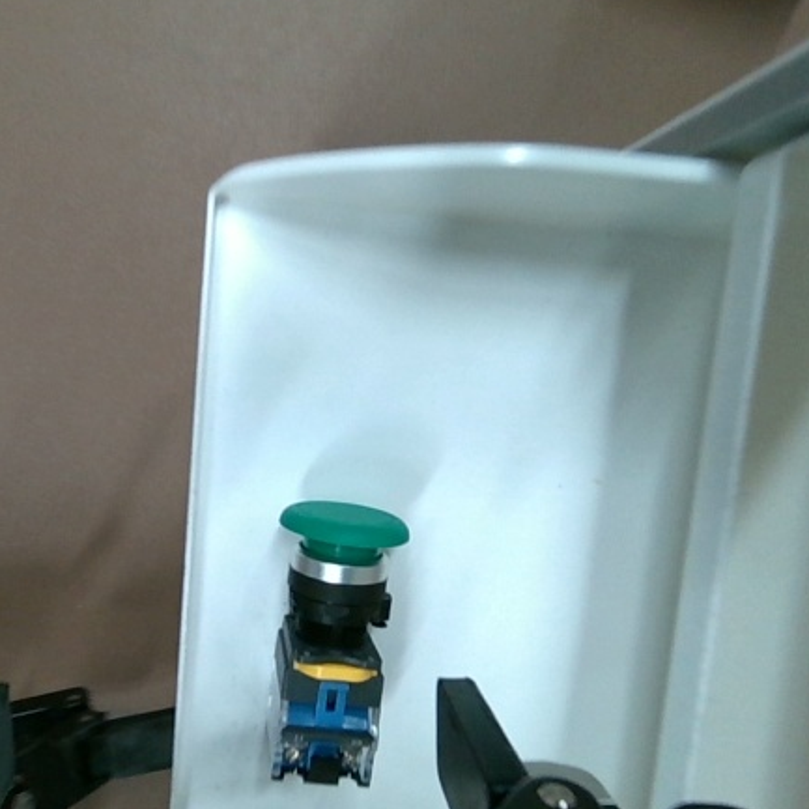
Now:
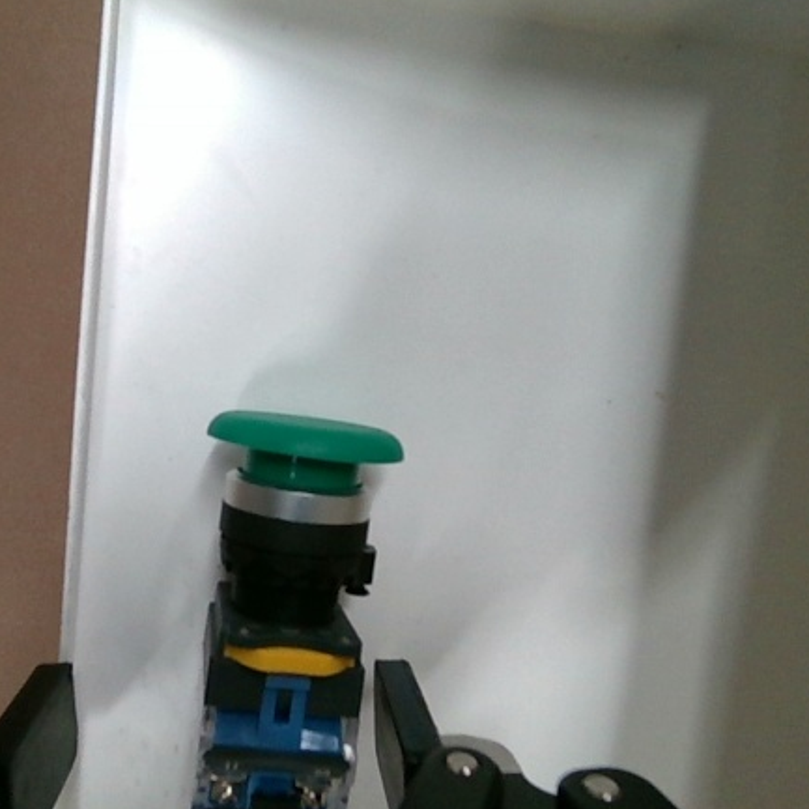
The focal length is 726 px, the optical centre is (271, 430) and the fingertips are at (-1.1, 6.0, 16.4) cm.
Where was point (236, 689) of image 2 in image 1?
[301, 689]
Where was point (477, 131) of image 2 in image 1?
[464, 298]
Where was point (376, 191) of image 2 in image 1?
[393, 341]
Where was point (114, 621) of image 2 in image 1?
[215, 637]
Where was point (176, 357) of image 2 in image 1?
[256, 459]
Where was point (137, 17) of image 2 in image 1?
[226, 228]
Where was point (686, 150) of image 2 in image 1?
[614, 308]
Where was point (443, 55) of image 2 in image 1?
[440, 245]
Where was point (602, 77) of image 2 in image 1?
[554, 257]
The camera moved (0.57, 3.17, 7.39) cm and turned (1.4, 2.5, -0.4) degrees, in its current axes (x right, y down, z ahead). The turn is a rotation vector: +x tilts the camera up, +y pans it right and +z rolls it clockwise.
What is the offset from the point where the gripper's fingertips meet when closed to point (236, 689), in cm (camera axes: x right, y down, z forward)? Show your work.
Same point in image 1: (301, 689)
Lens distortion: small
Corrected for the turn = (301, 689) rotated by (-1.4, -2.5, 0.4) degrees = (268, 709)
Disparity in x = 268 - 236 = 32 px
Pixels from centre = 268 - 271 = -3 px
Depth = (focal length * move right - pixels from centre * move ahead) / disparity = (726 * 0.57 - (-3) * 7.39) / 32 = (413.82 - (-22.17)) / 32 = 435.99 / 32 = 13.6 cm
Right of the camera = (x - centre x) * depth / focal length = (236 - 271) * 13.6 / 726 = -0.7 cm
Down from the camera = (y - centre y) * depth / focal length = (689 - 430) * 13.6 / 726 = 4.9 cm
From the fingertips = (right, down, depth) - fingertips = (-0.7, 4.9, 13.6) - (-1.1, 6.0, 16.4) = (0.4, -1.1, -2.8) cm
Between the fingers? maybe
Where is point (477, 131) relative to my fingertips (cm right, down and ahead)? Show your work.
Same point in image 1: (464, 298)
Lens distortion: small
Corrected for the turn = (464, 298) rotated by (-1.4, -2.5, 0.4) degrees = (431, 319)
Disparity in y = 319 - 131 = 188 px
Pixels from centre = 319 - 430 = -111 px
Depth = (focal length * move down - pixels from centre * move ahead) / disparity = (726 * 3.17 - (-111) * 7.39) / 188 = (2301.42 - (-820.29)) / 188 = 3121.71 / 188 = 16.6 cm
Right of the camera = (x - centre x) * depth / focal length = (477 - 271) * 16.6 / 726 = 4.7 cm
Down from the camera = (y - centre y) * depth / focal length = (131 - 430) * 16.6 / 726 = -6.8 cm
From the fingertips = (right, down, depth) - fingertips = (4.7, -6.8, 16.6) - (-1.1, 6.0, 16.4) = (5.8, -12.8, 0.2) cm
Between the fingers? no
